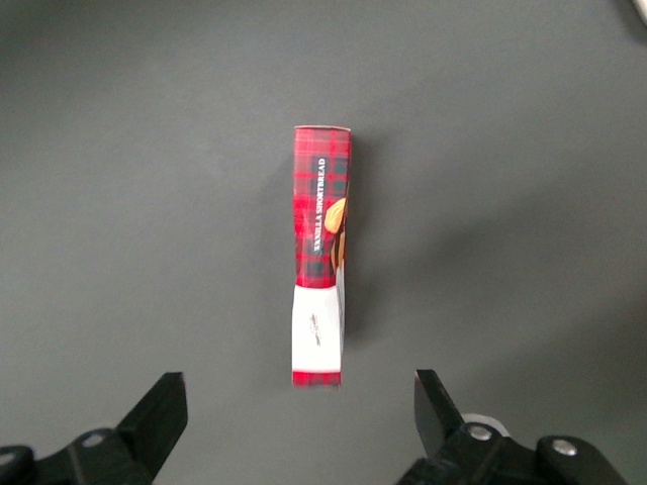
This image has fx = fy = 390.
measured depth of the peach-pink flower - not visible
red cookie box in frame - true
